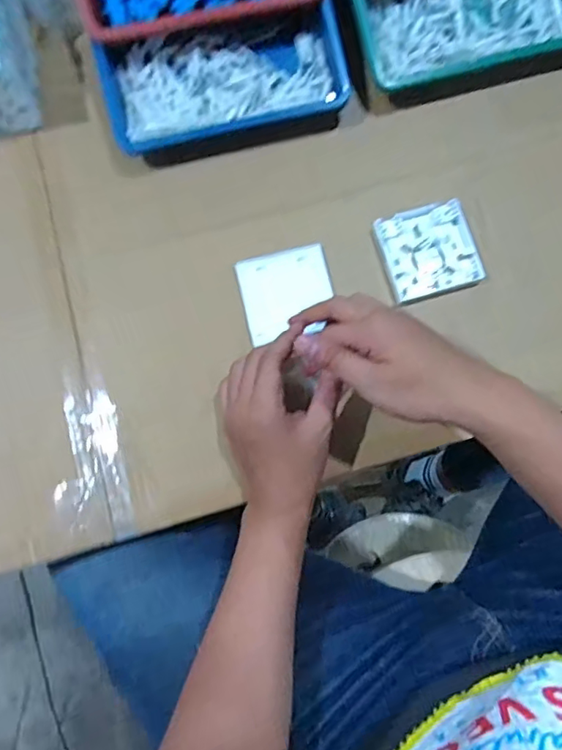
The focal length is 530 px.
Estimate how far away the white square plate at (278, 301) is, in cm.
51.7
